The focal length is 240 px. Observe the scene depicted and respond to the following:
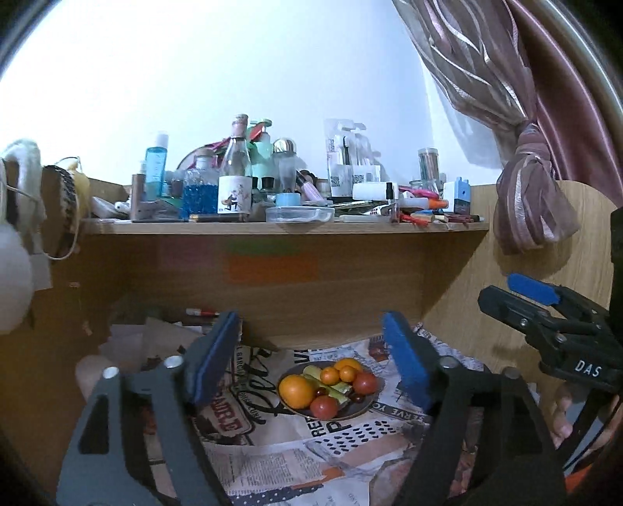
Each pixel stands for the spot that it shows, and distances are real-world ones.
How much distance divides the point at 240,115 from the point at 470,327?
63.1 centimetres

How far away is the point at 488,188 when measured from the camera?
1.286 ft

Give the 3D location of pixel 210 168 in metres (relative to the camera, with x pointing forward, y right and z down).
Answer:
(0.328, -0.154, -0.126)

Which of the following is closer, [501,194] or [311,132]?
[501,194]

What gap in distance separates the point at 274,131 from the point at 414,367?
0.55 m

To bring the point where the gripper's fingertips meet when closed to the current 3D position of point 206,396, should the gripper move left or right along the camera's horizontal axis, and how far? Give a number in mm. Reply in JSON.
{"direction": "left", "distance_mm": 35}

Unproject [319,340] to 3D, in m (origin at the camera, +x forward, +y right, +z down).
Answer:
(0.584, 0.020, 0.230)

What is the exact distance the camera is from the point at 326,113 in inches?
20.85

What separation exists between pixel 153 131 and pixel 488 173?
31.88 inches

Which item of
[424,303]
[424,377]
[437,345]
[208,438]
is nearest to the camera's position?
[424,377]

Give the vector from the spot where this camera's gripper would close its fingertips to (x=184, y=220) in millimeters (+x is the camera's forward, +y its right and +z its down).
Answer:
(166, -176, -77)

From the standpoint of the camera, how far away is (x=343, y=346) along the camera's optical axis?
598 millimetres

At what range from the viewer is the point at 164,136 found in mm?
347

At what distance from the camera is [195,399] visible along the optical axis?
2.28 inches

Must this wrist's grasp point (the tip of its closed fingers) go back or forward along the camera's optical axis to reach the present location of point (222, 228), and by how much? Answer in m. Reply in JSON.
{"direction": "forward", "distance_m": 0.162}

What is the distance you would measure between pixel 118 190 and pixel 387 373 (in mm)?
745

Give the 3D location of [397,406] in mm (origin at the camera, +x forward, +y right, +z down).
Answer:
(367, 164, 299)

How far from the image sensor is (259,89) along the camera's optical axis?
48.2 centimetres

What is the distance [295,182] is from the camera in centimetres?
42.5

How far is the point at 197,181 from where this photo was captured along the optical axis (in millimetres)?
318

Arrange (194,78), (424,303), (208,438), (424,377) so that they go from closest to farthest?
(424,377), (208,438), (194,78), (424,303)

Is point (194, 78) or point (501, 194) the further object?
point (194, 78)

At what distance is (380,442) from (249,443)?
0.21 meters

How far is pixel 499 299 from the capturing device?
114mm

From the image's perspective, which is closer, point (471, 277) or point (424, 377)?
point (424, 377)

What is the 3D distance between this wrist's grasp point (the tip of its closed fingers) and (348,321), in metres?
0.50

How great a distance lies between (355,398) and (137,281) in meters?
0.54
